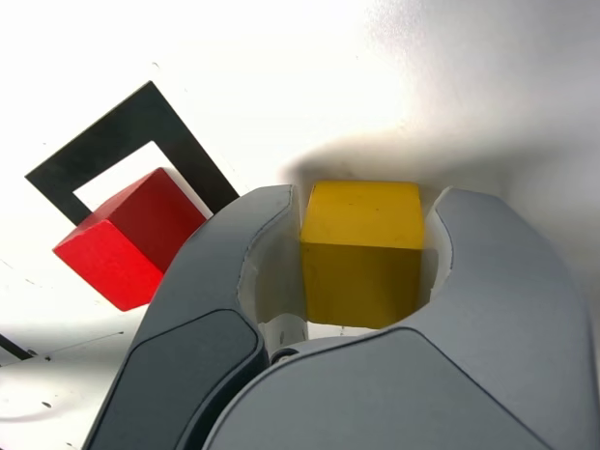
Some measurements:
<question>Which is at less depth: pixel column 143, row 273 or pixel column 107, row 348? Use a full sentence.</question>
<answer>Of pixel column 143, row 273 and pixel column 107, row 348, the shallower in depth is pixel column 143, row 273.</answer>
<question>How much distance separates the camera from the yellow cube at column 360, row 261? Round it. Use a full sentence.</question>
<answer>Measured from the camera, the yellow cube at column 360, row 261 is 12 centimetres away.</answer>
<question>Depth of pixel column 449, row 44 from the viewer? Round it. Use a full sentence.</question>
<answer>The camera sees pixel column 449, row 44 at a depth of 11 centimetres.</answer>
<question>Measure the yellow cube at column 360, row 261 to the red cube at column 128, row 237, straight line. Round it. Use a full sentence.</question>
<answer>The red cube at column 128, row 237 lies at a distance from the yellow cube at column 360, row 261 of about 8 centimetres.</answer>
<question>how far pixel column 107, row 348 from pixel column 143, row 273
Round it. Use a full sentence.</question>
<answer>The distance from pixel column 107, row 348 to pixel column 143, row 273 is 16 centimetres.</answer>
